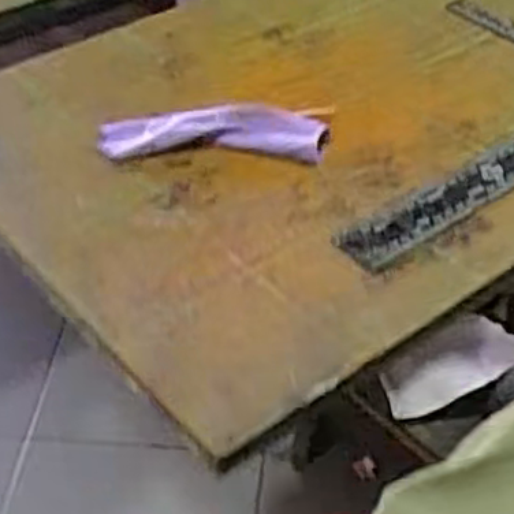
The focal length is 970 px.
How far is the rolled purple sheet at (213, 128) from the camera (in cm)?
69.5
